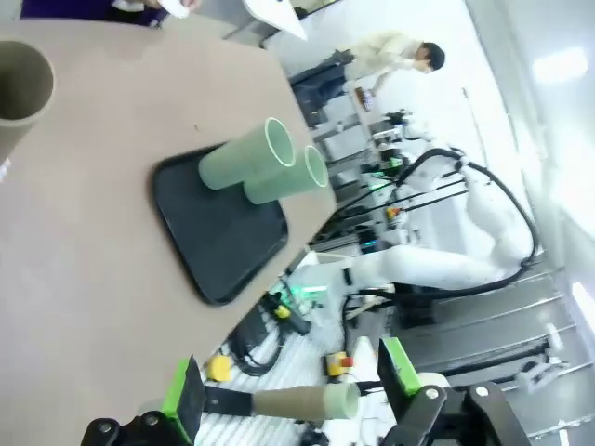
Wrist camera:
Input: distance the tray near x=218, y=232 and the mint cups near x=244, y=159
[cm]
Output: 14.4 centimeters
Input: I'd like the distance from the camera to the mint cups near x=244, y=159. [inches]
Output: 20.9 inches
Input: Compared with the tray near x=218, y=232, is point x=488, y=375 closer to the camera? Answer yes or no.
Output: no
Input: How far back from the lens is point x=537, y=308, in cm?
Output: 310.1 centimeters
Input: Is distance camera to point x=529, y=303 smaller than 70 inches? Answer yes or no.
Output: no
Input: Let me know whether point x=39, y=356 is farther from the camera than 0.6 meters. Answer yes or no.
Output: no
